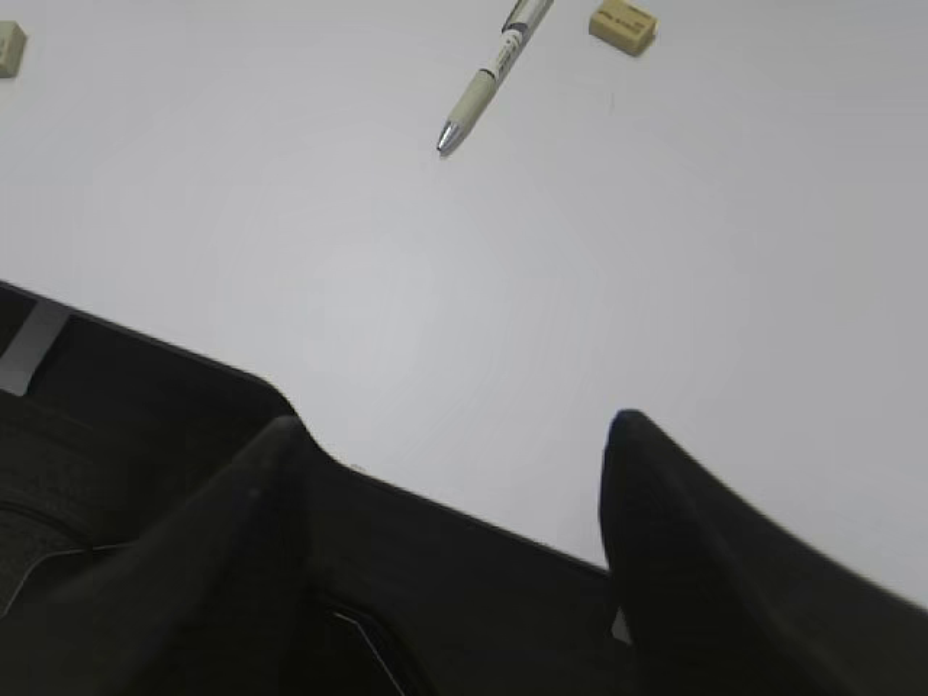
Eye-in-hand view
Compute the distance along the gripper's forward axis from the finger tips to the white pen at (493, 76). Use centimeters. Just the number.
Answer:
30.7
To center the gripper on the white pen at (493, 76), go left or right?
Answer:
right
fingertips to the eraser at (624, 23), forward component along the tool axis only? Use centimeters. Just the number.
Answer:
32.3
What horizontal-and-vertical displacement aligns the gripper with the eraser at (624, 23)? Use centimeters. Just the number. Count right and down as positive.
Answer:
(9.7, -5.9)
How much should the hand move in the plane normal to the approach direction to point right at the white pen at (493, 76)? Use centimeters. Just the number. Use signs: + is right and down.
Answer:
(2.4, -3.4)
